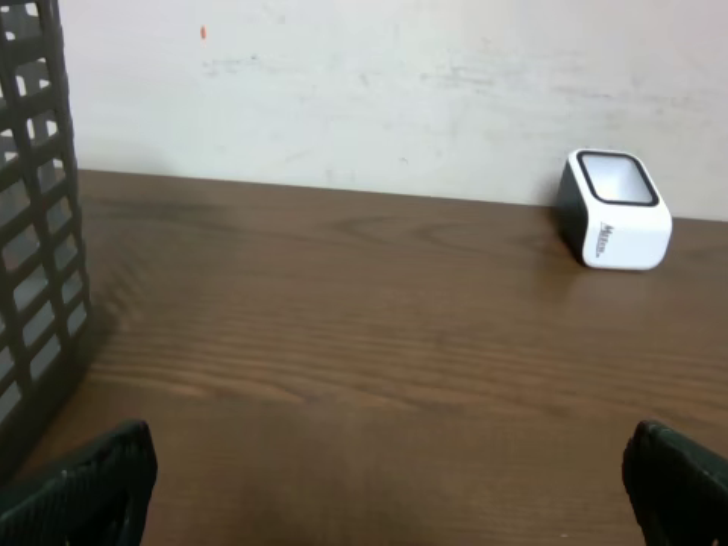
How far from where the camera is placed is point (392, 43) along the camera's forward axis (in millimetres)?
522

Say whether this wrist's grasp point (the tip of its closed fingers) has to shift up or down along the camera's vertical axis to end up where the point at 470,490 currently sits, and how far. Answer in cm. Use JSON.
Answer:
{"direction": "down", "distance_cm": 8.8}

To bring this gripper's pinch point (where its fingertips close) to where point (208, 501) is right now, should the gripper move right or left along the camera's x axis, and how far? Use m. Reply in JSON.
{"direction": "left", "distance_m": 0.085}

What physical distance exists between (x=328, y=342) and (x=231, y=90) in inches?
13.33

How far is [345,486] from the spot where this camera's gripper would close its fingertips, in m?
0.20

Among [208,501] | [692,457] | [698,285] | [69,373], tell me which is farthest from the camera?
[698,285]

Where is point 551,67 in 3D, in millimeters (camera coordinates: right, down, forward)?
(204, -224, 525)

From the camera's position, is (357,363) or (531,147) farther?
(531,147)

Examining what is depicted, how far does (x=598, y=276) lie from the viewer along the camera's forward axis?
18.67 inches

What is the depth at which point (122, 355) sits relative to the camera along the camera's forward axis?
1.142ft

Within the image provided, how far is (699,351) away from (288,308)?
0.34 metres

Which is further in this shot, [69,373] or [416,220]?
[416,220]

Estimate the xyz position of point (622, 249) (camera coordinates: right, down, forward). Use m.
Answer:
(0.254, -0.023, 0.470)

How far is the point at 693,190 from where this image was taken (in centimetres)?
58.8

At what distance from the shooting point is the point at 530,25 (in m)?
0.51

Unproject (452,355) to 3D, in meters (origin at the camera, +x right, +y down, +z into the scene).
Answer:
(0.066, 0.062, 0.366)

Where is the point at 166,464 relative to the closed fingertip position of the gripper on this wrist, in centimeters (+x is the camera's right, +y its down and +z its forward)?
(-11.3, 7.3, 18.2)

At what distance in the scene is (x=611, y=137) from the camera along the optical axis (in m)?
0.56

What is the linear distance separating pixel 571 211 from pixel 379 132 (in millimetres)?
231

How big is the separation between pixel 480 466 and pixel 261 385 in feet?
0.49

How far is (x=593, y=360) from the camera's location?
369 mm

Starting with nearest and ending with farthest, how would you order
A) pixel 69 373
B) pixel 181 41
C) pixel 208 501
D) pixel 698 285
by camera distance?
pixel 208 501 → pixel 69 373 → pixel 698 285 → pixel 181 41

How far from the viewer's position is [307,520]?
0.25 m

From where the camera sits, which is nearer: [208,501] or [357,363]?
[208,501]

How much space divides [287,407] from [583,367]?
0.717ft

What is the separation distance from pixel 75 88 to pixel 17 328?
43.6 centimetres

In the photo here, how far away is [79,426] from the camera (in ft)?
0.97
